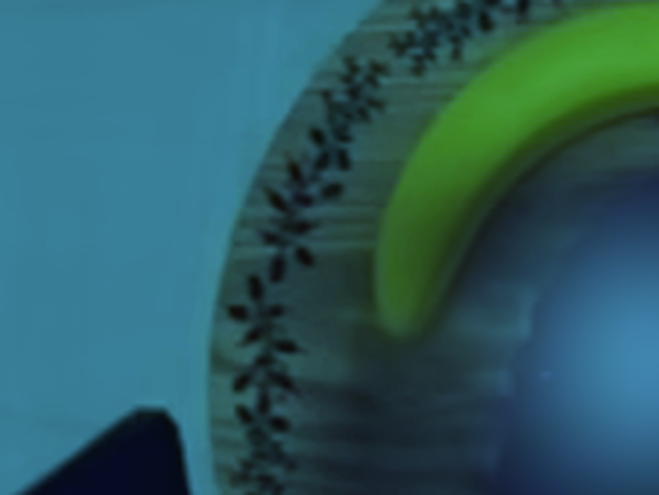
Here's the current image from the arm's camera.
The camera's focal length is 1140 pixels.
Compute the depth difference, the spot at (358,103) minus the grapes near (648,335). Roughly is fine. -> about 9 cm
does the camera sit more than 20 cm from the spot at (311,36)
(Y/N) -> Y
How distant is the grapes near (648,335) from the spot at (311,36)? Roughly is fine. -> about 17 cm
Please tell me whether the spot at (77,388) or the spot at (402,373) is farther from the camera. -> the spot at (77,388)
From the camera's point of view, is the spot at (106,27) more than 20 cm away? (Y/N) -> Y
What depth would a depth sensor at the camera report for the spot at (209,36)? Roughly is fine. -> about 40 cm
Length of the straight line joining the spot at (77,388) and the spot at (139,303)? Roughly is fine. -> about 4 cm
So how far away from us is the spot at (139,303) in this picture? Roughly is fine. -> about 40 cm
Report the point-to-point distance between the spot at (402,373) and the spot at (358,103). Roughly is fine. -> about 9 cm
